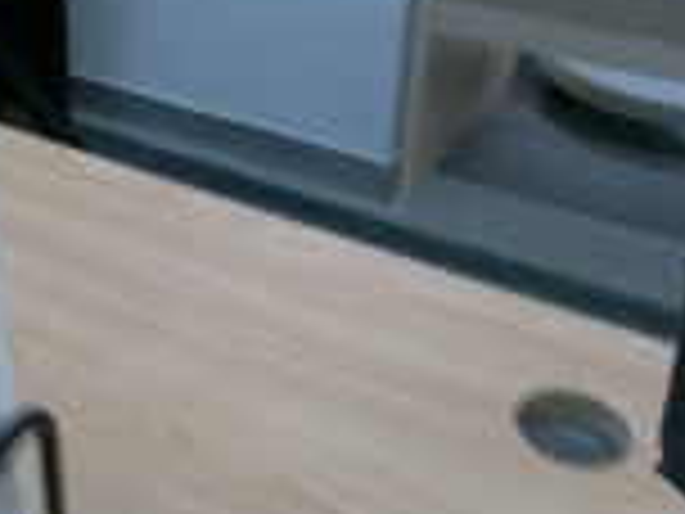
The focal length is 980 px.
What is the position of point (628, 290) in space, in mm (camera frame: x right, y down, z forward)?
(426, 50, 1592)

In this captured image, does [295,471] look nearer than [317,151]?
Yes

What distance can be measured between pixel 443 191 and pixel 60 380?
1416 mm

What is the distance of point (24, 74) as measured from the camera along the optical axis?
1479 millimetres

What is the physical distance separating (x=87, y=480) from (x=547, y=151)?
1.677 m

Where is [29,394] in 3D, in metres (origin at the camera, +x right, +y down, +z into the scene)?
(-0.145, 0.064, 0.440)

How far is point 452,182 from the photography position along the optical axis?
6.048 feet

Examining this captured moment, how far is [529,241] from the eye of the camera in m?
1.691

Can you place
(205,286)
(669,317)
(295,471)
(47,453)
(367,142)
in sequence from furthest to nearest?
(367,142) > (669,317) > (205,286) > (295,471) > (47,453)

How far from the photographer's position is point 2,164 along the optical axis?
0.619 meters

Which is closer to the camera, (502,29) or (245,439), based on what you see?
(245,439)

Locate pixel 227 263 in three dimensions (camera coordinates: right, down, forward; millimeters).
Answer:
(-65, 4, 543)

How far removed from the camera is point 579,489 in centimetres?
42.8

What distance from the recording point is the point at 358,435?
1.446ft

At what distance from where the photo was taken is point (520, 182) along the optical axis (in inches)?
73.06

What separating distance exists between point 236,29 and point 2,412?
5.152ft

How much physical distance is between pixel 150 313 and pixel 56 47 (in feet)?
4.283

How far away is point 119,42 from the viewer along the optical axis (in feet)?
6.108

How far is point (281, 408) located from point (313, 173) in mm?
1387

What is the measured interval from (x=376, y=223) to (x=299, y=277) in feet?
3.890

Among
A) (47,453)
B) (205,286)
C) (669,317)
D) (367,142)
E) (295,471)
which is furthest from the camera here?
(367,142)

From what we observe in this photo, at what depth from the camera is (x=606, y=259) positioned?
1.662 m

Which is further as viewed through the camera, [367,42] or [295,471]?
[367,42]
